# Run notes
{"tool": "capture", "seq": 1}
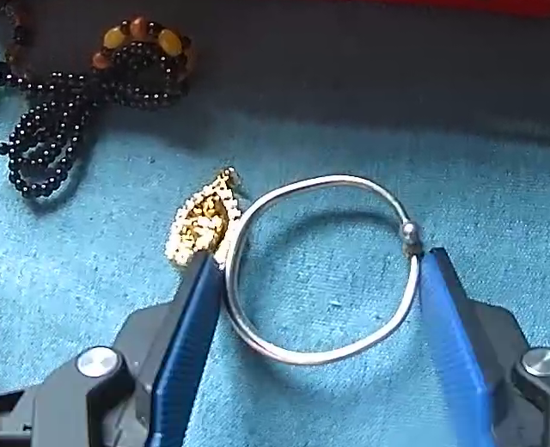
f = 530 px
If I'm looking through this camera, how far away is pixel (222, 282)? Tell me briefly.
5.1 in, roughly.

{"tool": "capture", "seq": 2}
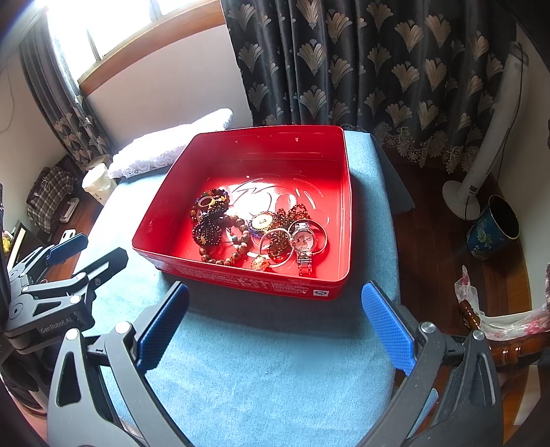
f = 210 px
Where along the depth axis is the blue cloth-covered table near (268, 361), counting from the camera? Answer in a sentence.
It's about 7.3 in away.

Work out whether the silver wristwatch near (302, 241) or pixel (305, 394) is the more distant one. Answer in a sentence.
The silver wristwatch near (302, 241), it's more distant.

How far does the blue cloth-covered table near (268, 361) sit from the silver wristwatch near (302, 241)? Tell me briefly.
Just about 5.6 in.

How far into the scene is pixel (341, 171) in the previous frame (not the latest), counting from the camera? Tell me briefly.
5.4 in or so.

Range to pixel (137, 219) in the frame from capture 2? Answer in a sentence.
I'd say 12.9 in.

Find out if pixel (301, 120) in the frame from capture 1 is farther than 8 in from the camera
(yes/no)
No

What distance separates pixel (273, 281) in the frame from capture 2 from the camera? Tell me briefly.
Maybe 7.2 in.

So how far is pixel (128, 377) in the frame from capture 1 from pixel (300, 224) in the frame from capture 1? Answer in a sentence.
My estimate is 2.7 in.

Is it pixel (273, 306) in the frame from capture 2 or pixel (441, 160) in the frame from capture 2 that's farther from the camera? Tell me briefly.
pixel (441, 160) in the frame from capture 2

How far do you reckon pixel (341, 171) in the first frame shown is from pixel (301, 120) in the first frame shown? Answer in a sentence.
They're about 0.7 in apart.

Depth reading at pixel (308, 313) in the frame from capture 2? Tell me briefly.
Depth: 8.3 in.

